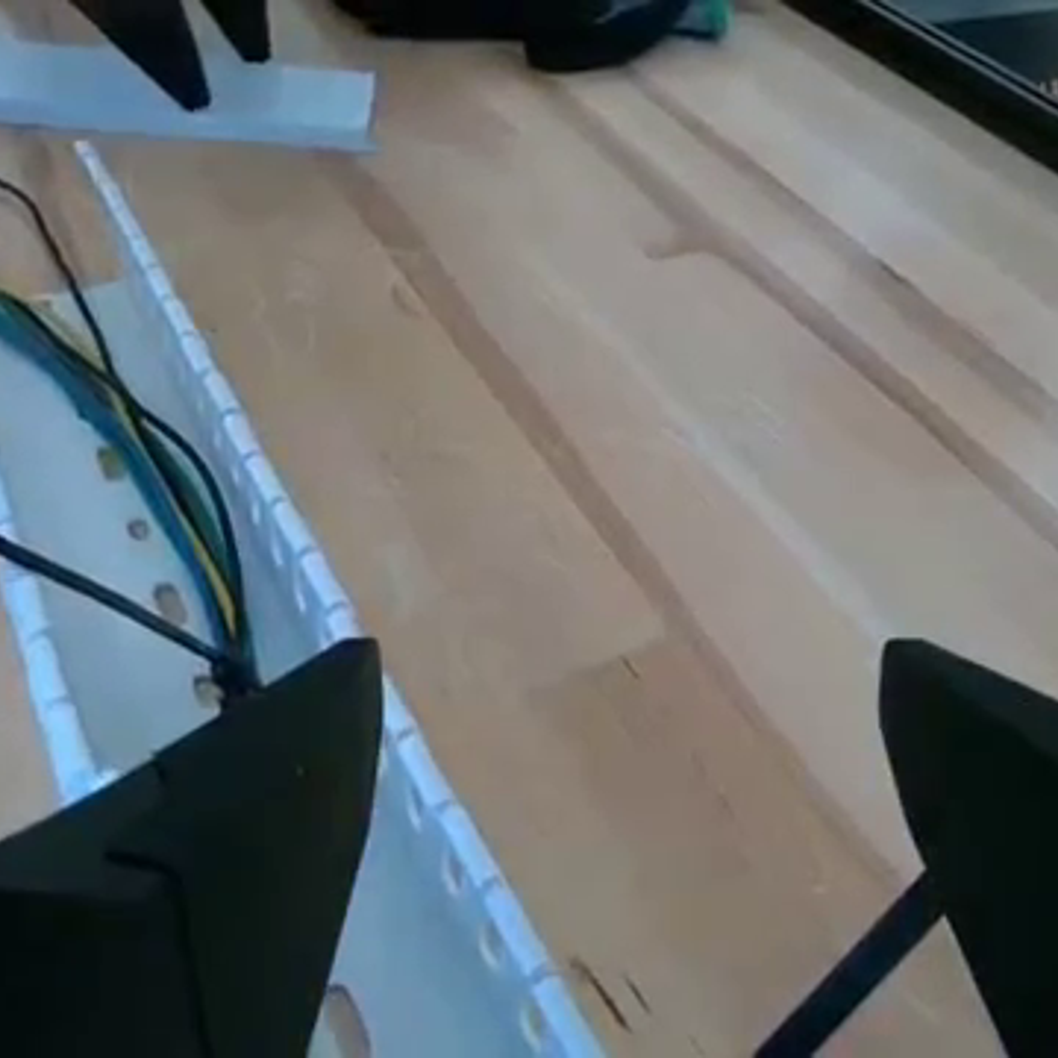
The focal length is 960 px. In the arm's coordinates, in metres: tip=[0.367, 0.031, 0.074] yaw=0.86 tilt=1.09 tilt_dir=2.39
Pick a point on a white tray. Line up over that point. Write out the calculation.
White tray: at (448, 980)
Going straight down, the gripper lands at: (584, 957)
Gap right in the image: about -0.026 m
Gap up in the image: about -0.005 m
Image right, in the arm's axes = (cos(yaw), sin(yaw)) = (cos(0.86), sin(0.86)) = (0.652, 0.758)
Image up, in the arm's axes = (-sin(yaw), cos(yaw)) = (-0.758, 0.652)
Move = gap right * image right + gap up * image up = -0.026 * (0.652, 0.758) + (-0.005) * (-0.758, 0.652) = (-0.013, -0.023) m
Target = tip + move = (0.367, 0.031) + (-0.013, -0.023) = (0.354, 0.008) m
Length of the move = sqrt((-0.013)^2 + (-0.023)^2) = 0.026 m
Lined up to begin with (within 0.02 m)? 0.026 >= 0.02, so no
